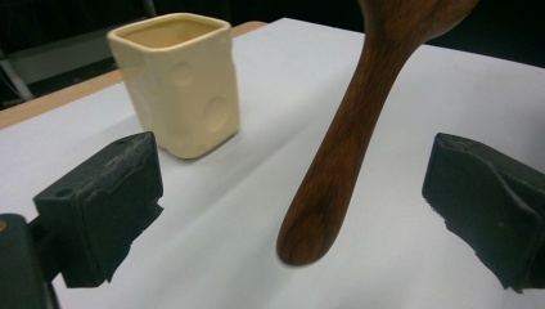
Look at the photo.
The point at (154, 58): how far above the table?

10.5 centimetres.

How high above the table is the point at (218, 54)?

9.4 centimetres.

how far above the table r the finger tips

10.9 centimetres.

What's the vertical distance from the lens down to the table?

18.5 centimetres.

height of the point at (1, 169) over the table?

0.0 centimetres.

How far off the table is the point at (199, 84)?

7.8 centimetres.

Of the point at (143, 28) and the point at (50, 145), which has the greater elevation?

The point at (143, 28).

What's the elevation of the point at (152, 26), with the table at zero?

10.5 centimetres.

